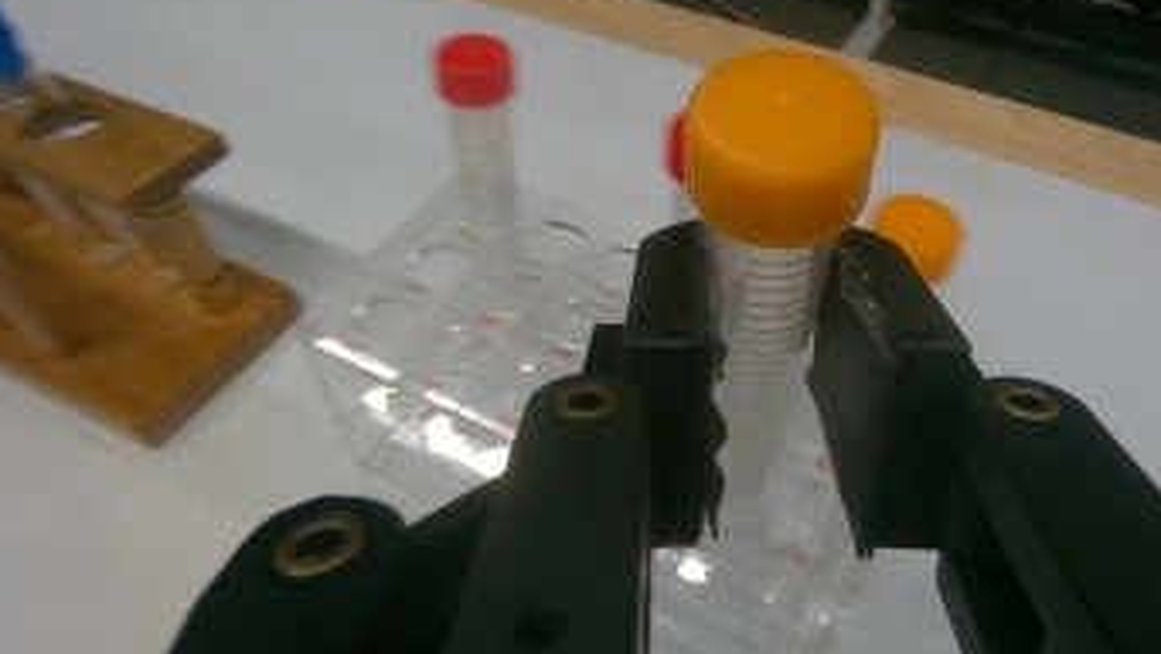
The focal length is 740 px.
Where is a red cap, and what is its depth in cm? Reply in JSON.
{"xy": [471, 56], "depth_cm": 19.1}
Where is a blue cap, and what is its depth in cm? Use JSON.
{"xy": [8, 59], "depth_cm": 20.9}
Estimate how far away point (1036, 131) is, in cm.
44.5
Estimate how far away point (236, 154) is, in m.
0.351
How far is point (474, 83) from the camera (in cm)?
18.9
